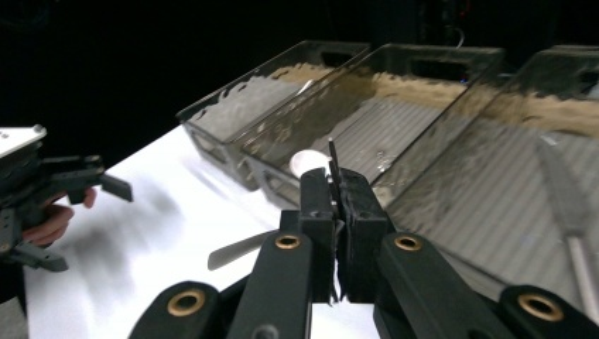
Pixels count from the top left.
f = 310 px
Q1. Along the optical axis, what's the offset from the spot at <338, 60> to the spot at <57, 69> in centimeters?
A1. 24.6 cm

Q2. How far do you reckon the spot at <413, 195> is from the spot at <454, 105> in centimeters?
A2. 10.7 cm

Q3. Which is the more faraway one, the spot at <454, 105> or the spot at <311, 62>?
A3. the spot at <311, 62>

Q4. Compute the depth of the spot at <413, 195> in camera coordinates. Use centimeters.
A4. 22.4 cm

